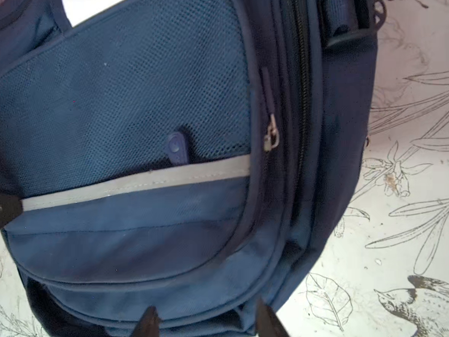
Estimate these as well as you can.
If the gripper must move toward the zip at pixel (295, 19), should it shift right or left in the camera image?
Right.
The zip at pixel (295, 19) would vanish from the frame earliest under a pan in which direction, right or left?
Left.
